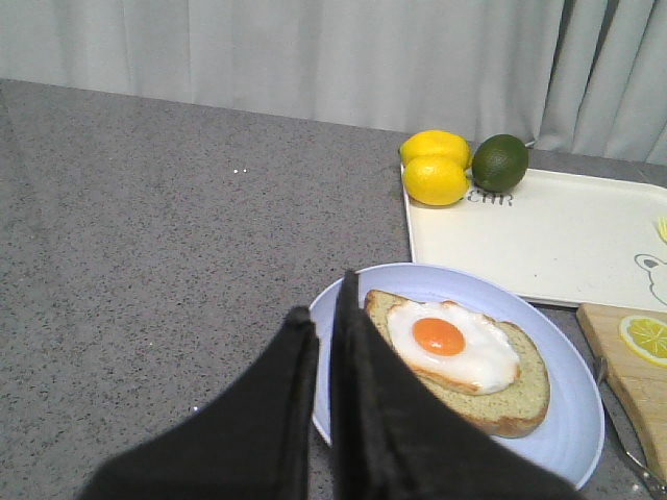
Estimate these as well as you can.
Tell me whether the surface at column 170, row 206 is closer to the camera than the surface at column 23, row 59. Reply YES or NO.
YES
What is the distance between the camera and the surface at column 154, row 232 (centimetres)?
51.5 cm
In this picture, how far from the camera is the surface at column 165, row 295 (centimetres)?
44.5 cm
Depth estimate for the surface at column 249, row 308, please. Measure in centimetres.
44.3 cm
camera to the surface at column 175, row 32 distance pls
Measure in centimetres.
71.0 cm
